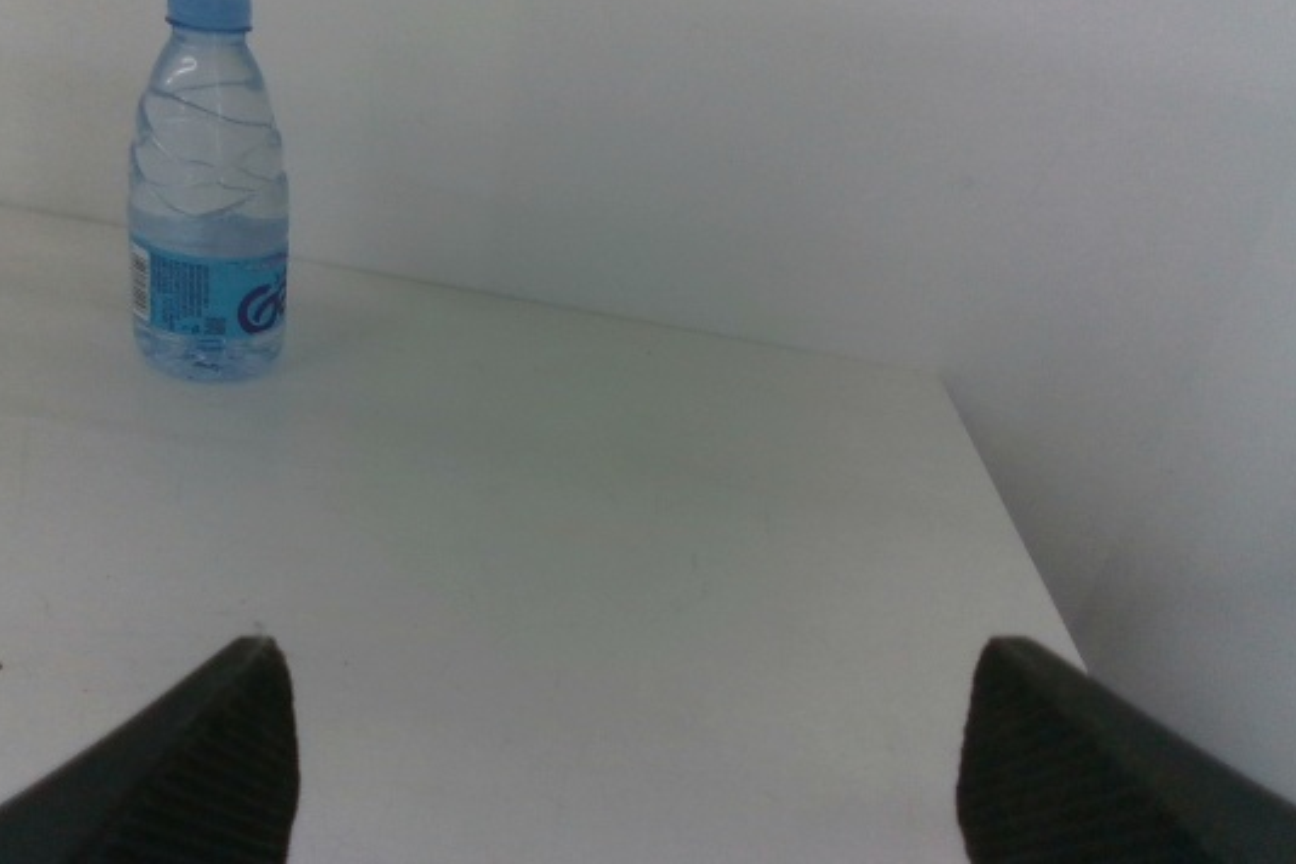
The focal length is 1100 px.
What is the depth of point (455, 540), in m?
0.43
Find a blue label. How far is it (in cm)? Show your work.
Location: (197, 294)
Edges: (203, 337), (210, 257)
Apparent size = sqrt((210 - 203)^2 + (337 - 257)^2) = 80 px
Physical size: about 3.7 cm
Depth = focal length * physical size / apparent size = 1100 * 3.7 / 80 = 50.9 cm
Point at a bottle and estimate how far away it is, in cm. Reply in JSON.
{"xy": [209, 180], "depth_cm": 45.8}
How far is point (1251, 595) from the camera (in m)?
0.57
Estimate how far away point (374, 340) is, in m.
0.56
